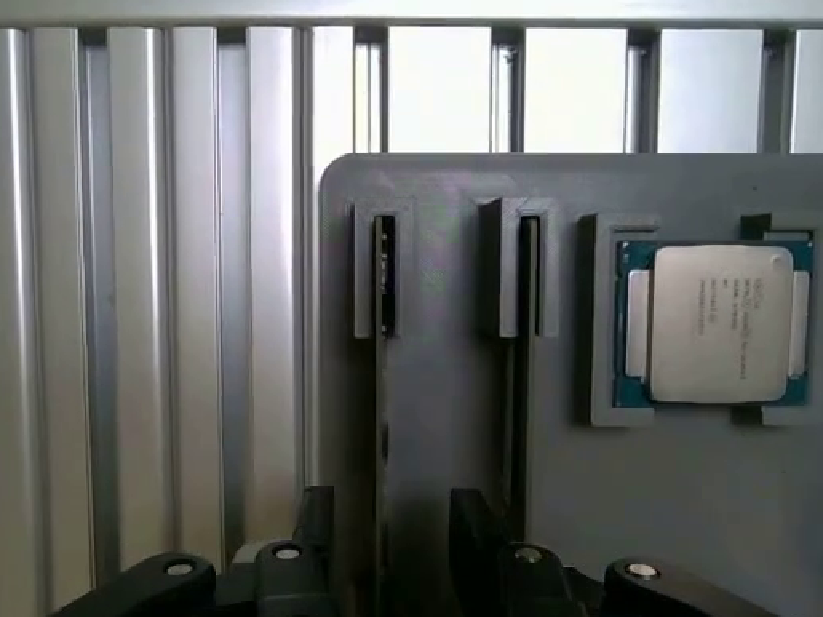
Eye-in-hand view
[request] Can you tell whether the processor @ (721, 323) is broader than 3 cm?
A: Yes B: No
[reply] A
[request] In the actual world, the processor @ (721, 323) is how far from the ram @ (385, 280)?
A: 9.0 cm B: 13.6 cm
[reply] A
